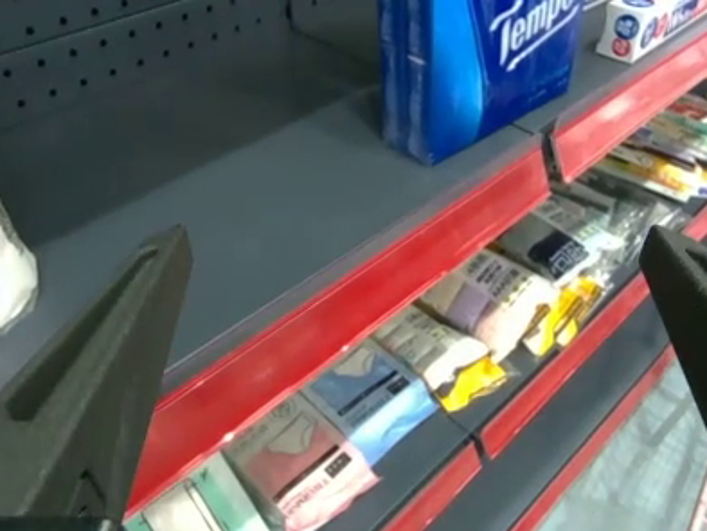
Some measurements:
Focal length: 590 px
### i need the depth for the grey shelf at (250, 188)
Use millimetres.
I'd say 398 mm.

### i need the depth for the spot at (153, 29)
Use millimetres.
I'd say 525 mm.

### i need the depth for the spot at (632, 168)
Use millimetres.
I'd say 1086 mm.

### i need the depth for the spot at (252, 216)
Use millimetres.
I'd say 375 mm.

